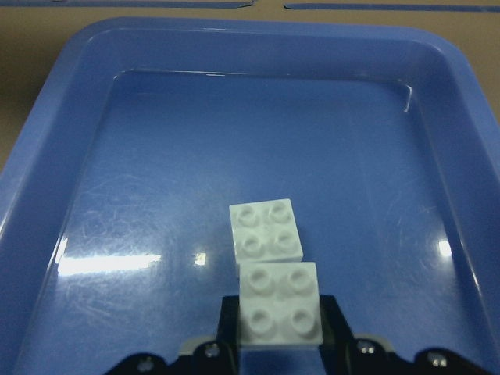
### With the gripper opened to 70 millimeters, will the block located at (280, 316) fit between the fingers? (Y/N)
Y.

